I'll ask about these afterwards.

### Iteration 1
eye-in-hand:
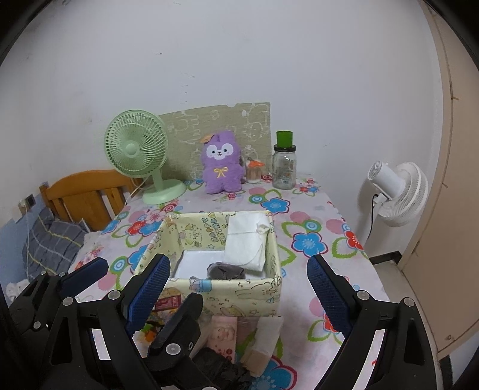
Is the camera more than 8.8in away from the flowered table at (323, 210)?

yes

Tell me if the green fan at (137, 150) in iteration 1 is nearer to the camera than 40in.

yes


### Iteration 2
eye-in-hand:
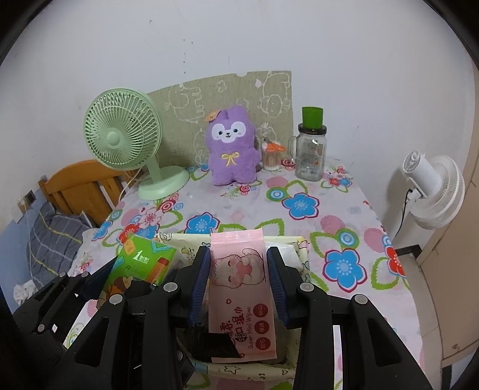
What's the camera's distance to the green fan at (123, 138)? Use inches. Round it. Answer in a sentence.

The green fan at (123, 138) sits about 13in away.

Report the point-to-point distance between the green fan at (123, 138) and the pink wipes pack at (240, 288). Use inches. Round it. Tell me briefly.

Estimated: 16in.

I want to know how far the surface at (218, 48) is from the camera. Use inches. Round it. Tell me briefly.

15in.

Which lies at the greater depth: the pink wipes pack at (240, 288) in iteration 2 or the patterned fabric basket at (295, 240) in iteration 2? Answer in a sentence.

The patterned fabric basket sits farther back.

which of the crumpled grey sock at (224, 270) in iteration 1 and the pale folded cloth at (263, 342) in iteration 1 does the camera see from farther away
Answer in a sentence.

I'd go with the crumpled grey sock.

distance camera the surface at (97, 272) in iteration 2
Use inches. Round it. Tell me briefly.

Maybe 4in.

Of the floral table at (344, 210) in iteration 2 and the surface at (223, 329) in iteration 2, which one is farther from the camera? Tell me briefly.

The floral table at (344, 210) in iteration 2, by depth.

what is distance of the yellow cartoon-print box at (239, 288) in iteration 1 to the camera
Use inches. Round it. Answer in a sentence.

That's 8in.

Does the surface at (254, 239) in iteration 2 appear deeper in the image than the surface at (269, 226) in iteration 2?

no

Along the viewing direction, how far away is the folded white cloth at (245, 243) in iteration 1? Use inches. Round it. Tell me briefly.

Looks like 11in.

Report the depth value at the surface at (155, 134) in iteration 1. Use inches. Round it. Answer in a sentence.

I'd estimate 18in.

